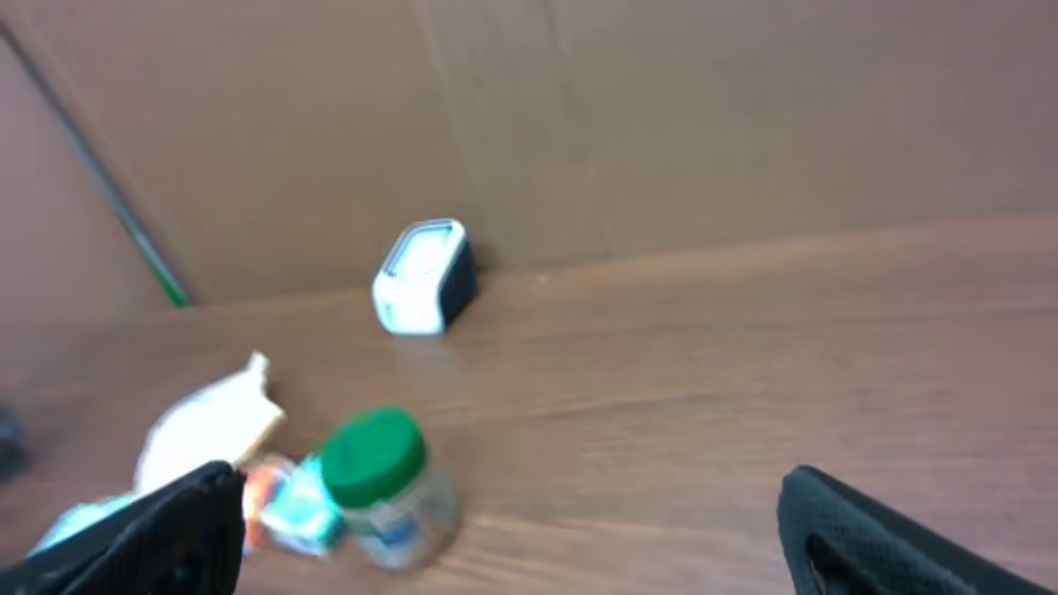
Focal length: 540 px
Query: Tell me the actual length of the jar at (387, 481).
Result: roughly 9.8 cm
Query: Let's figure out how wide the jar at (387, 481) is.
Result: roughly 6.0 cm
